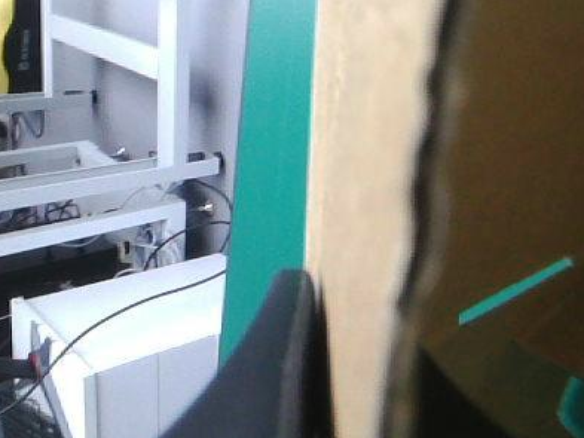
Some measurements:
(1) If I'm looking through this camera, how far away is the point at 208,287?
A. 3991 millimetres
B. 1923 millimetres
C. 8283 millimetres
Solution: B.
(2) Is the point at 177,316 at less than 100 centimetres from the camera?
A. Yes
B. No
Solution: B.
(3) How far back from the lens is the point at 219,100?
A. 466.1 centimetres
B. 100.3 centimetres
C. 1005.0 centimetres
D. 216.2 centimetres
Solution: D.
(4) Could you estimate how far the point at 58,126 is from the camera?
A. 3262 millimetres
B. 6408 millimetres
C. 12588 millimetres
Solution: A.
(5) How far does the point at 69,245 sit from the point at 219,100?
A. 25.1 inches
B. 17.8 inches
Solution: A.
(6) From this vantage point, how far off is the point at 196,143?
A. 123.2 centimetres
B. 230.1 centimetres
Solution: B.
